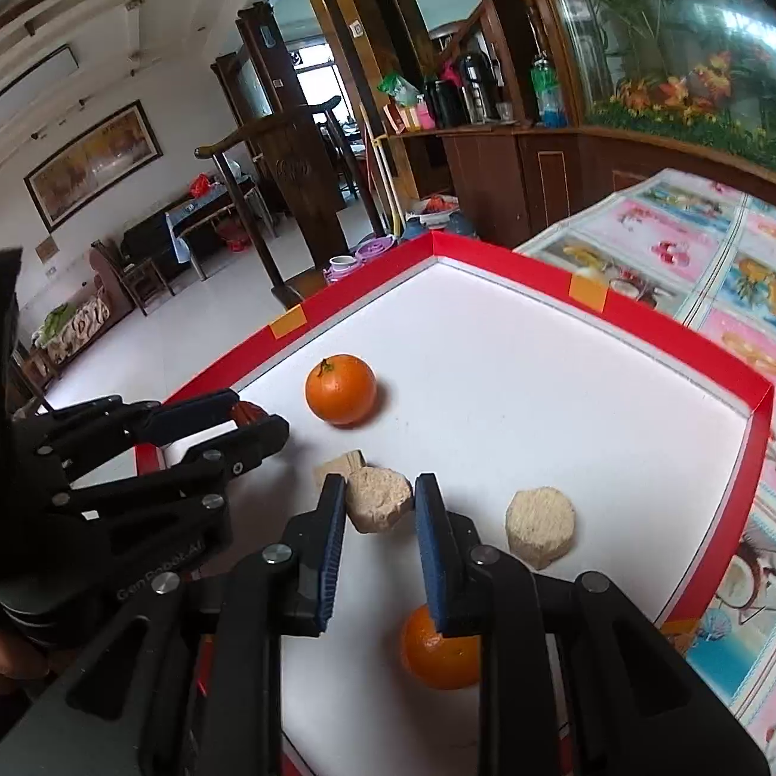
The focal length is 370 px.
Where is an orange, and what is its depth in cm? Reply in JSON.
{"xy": [339, 386], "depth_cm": 17.0}
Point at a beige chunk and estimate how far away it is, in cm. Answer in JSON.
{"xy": [538, 523], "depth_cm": 11.3}
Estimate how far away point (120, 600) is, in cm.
6.8
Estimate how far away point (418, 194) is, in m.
1.844
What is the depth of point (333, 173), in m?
3.033
